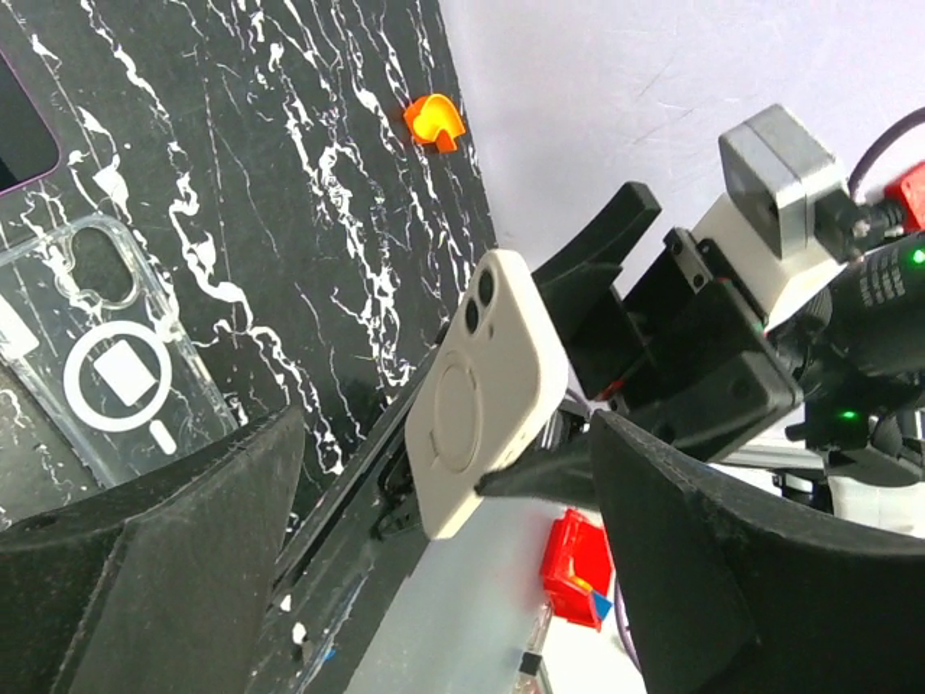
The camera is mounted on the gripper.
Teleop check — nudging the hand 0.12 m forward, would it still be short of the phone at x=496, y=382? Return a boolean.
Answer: False
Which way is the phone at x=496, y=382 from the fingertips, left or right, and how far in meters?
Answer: 0.019 m to the right
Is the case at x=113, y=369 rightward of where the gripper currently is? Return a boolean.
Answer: False
